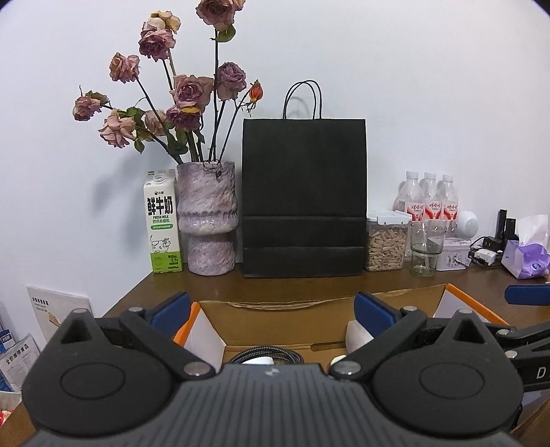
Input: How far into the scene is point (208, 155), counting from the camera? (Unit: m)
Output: 0.487 m
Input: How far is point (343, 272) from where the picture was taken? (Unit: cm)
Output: 52.7 cm
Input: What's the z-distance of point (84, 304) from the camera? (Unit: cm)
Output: 69.6 cm
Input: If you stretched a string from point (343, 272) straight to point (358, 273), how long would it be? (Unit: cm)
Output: 3.4 cm
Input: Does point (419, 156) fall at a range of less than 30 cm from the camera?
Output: No
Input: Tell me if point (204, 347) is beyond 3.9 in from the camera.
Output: Yes
